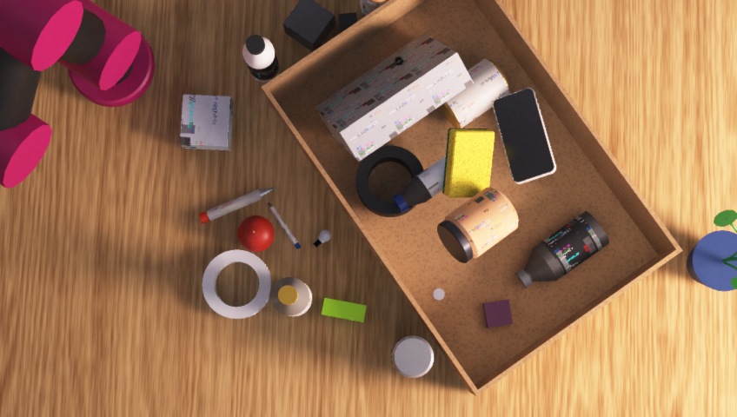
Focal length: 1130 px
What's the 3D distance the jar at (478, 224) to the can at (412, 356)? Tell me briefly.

They're about 23 cm apart.

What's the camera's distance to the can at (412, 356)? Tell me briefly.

Approximately 177 cm.

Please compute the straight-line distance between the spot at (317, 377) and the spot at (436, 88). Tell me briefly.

It's about 52 cm.

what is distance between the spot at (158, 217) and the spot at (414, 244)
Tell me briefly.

My estimate is 44 cm.

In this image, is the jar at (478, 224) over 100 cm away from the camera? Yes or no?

Yes

